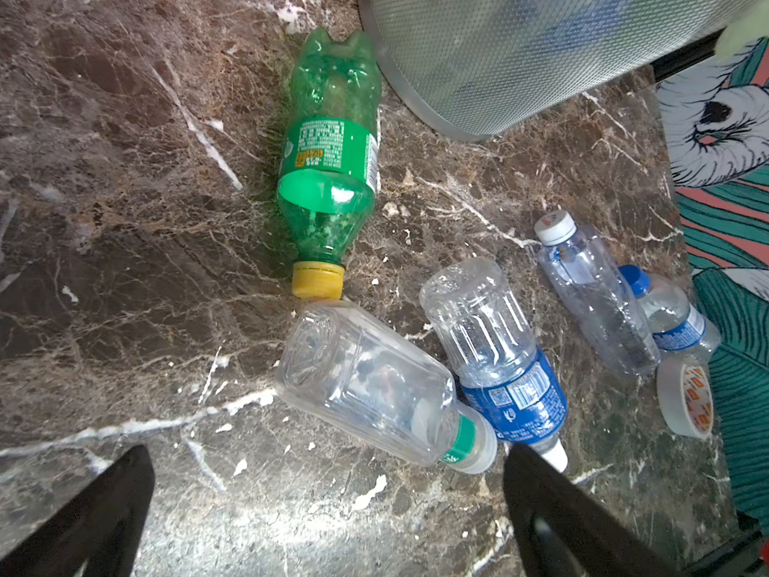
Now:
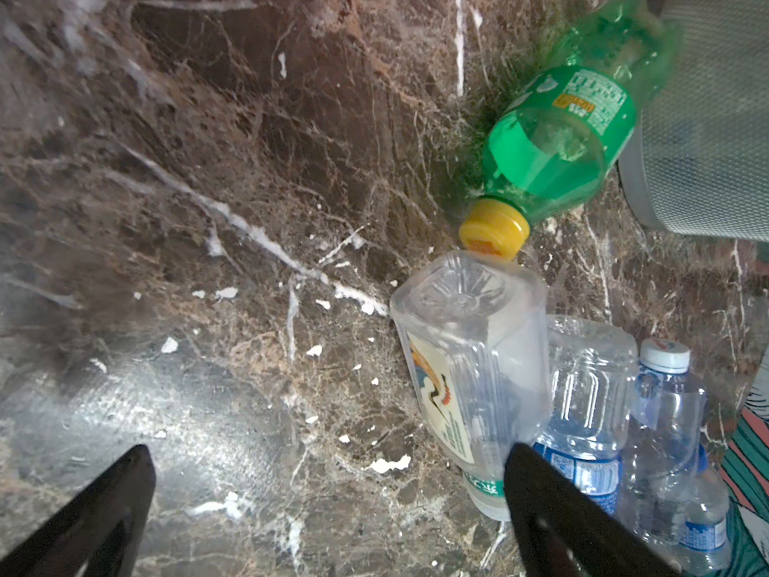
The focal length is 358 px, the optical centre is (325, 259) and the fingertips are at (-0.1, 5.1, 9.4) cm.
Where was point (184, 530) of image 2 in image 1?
out of view
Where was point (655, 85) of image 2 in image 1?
[369, 94]
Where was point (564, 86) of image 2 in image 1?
[297, 145]
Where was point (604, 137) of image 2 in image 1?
[344, 165]
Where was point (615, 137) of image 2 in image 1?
[355, 157]
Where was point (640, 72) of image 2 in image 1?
[352, 90]
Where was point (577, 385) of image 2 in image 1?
[470, 329]
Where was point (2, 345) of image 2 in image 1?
out of view
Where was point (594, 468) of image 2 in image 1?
[522, 382]
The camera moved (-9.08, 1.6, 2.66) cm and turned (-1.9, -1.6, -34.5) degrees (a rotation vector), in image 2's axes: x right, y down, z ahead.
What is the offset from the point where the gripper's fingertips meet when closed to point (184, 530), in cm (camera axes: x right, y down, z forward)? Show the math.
Same point in image 1: out of view, so can't triangulate
Depth by eye ≈ 16.3 cm
Right of the camera ≈ -6.4 cm
Down from the camera ≈ 11.6 cm
From the fingertips = (right, down, depth) − fingertips = (-6.4, 11.6, 16.3) − (-0.1, 5.1, 9.4) = (-6.3, 6.5, 6.9) cm
Would closing now pinch that exact spot? no
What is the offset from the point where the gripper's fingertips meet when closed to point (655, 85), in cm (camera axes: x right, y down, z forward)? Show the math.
Same point in image 1: (369, 94)
Lens distortion: small
With the camera's turn undone = (369, 94) rotated by (1.9, 1.6, 34.5) degrees = (471, 137)
Disparity in x = 471 − 655 = -184 px
Pixels from centre = 471 − 325 = 146 px
Depth = (focal length × move right − pixels from centre × move ahead) ÷ disparity = (358 × (-9.08) − 146 × 2.66) ÷ (-184) = (-3250.64 − 388.36) ÷ (-184) = -3639 ÷ (-184) = 19.8 cm
Right of the camera ≈ 18.4 cm
Down from the camera ≈ -9.0 cm
From the fingertips = (right, down, depth) − fingertips = (18.4, -9.0, 19.8) − (-0.1, 5.1, 9.4) = (18.5, -14.1, 10.4) cm
Would closing now pinch that exact spot? no
